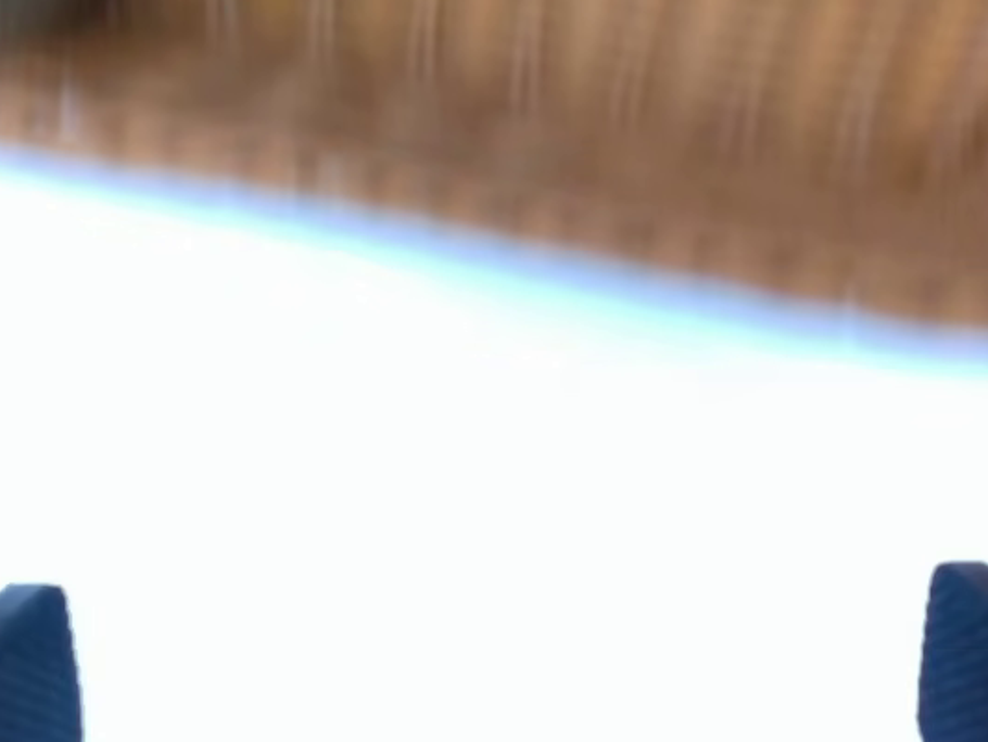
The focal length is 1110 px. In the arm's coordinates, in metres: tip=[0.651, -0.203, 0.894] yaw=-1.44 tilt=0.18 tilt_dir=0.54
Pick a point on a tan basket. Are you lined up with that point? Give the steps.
Tan basket: at (610, 136)
Where the gripper would land: (522, 315)
Error right in the picture ≈ 0.020 m
Error up in the picture ≈ 0.046 m
Picture right, in the arm's axes = (cos(yaw), sin(yaw)) = (cos(-1.44), sin(-1.44)) = (0.130, -0.991)
Picture up, in the arm's axes = (-sin(yaw), cos(yaw)) = (0.991, 0.130)
Move = error right × picture right + error up × picture up = 0.020 × (0.130, -0.991) + 0.046 × (0.991, 0.130) = (0.048, -0.014) m
Target = tip + move = (0.651, -0.203) + (0.048, -0.014) = (0.699, -0.217) m
Distance to move = √(0.048² + (-0.014)²) = 0.050 m
Lined up (within 0.02 m)? 0.050 ≥ 0.02, so no
